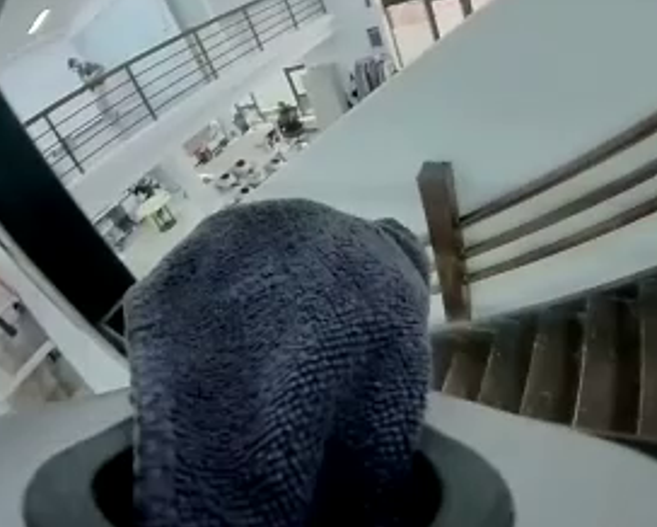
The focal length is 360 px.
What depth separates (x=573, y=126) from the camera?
1.265m

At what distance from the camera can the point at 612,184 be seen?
4.355 feet

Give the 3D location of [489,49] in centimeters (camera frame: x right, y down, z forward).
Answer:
(65.4, -80.9, 122.7)

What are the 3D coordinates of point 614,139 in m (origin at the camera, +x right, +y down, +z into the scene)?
(1.121, -0.431, 1.182)

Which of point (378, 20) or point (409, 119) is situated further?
point (378, 20)

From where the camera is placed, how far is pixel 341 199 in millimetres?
2260

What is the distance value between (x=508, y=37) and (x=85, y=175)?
13.616 feet

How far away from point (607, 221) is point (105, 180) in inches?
178.18

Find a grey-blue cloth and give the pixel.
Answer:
(274, 375)

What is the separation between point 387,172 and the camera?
1933 mm

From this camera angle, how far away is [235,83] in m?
4.832

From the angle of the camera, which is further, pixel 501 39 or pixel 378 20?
pixel 378 20

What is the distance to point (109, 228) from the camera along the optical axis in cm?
838.8

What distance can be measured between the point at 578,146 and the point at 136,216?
9581 millimetres

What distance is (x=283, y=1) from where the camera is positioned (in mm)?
5748

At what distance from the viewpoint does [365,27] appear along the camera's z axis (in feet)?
21.824

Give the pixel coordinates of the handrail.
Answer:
(148,85)

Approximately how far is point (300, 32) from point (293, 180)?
17.207 ft

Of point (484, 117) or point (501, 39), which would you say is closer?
point (501, 39)
